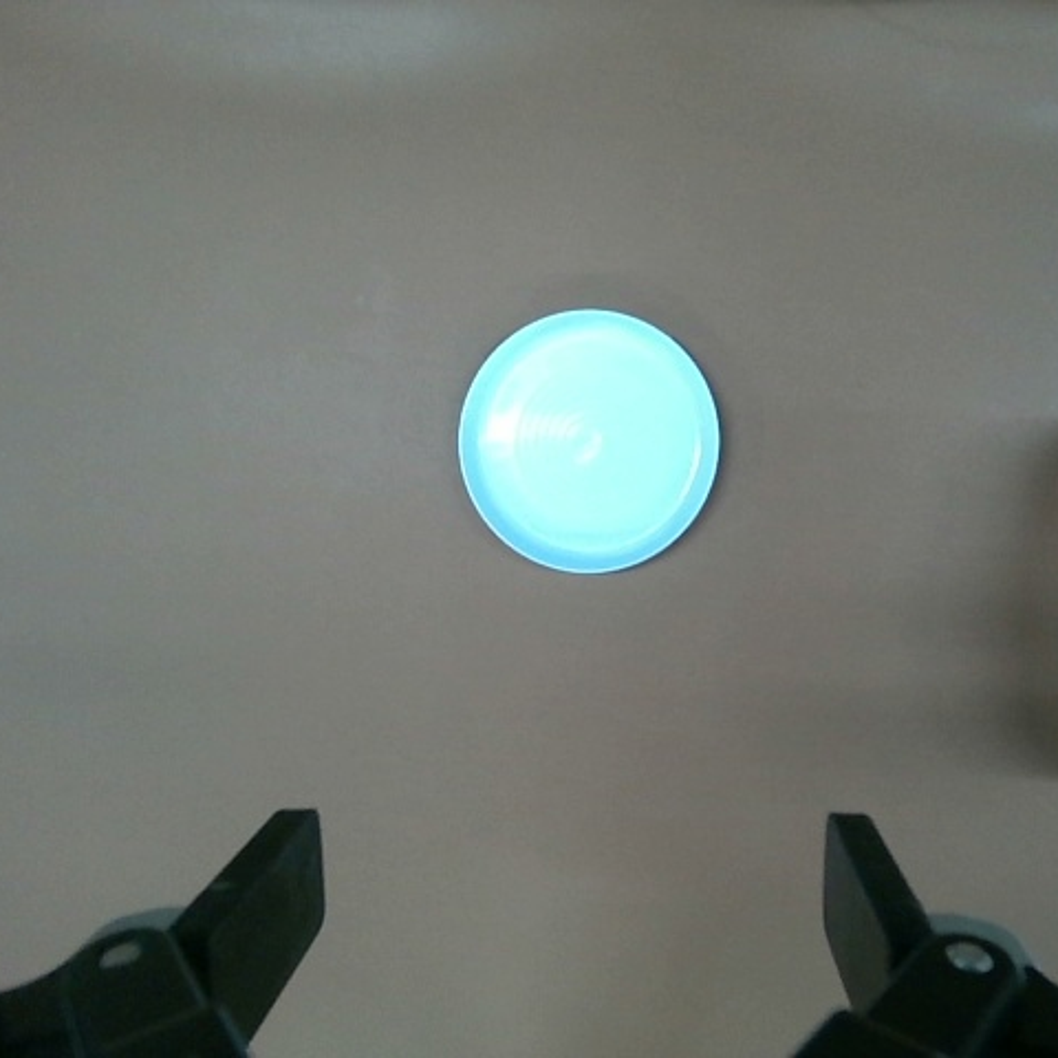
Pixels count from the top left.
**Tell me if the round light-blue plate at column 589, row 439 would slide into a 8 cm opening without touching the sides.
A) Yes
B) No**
B

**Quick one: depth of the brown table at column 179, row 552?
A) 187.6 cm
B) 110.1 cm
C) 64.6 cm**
C

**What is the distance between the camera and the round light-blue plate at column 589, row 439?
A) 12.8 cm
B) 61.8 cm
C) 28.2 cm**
B

